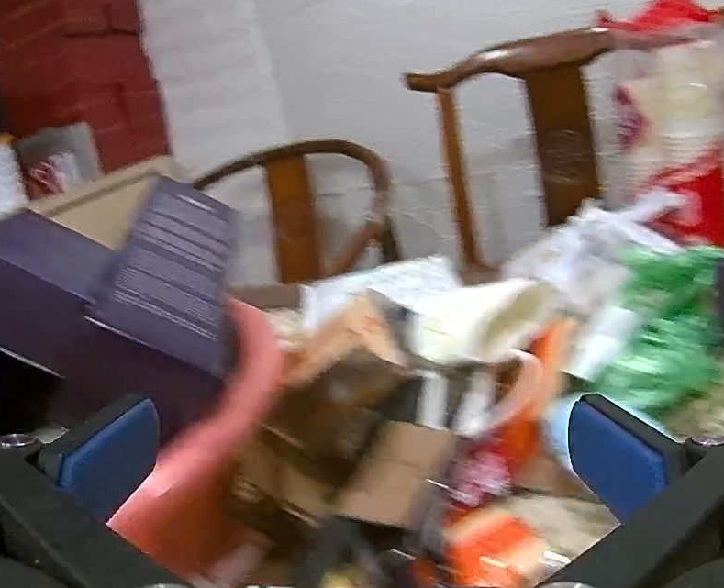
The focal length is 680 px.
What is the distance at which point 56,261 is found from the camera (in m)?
0.269

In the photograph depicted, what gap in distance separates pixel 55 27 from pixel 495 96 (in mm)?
1004

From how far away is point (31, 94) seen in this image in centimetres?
144.3

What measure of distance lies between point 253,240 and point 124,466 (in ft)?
5.331

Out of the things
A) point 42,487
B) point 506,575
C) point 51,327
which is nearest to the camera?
point 42,487

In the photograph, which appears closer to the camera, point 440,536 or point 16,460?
point 16,460

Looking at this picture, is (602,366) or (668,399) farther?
(602,366)

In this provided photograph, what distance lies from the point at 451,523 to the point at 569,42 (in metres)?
0.884

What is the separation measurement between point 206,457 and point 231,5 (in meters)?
1.543

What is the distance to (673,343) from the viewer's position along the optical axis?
0.360 meters

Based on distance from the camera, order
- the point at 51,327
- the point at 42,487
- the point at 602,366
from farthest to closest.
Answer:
the point at 602,366, the point at 51,327, the point at 42,487

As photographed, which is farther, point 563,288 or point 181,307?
point 563,288

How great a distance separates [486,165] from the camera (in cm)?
145.5

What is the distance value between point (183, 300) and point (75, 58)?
1.374 metres

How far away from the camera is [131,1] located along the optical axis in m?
1.617

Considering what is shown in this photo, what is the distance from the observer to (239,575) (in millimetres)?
313

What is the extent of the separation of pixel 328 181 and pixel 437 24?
0.437 meters

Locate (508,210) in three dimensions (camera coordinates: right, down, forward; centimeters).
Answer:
(32.1, -18.0, 147.2)

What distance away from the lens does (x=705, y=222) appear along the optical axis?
0.511m

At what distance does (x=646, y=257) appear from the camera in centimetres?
39.0

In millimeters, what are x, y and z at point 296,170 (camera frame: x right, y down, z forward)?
(-149, -282, 1549)

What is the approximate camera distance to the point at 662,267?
15.46 inches

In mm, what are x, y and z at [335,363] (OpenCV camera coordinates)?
(-13, 36, 350)
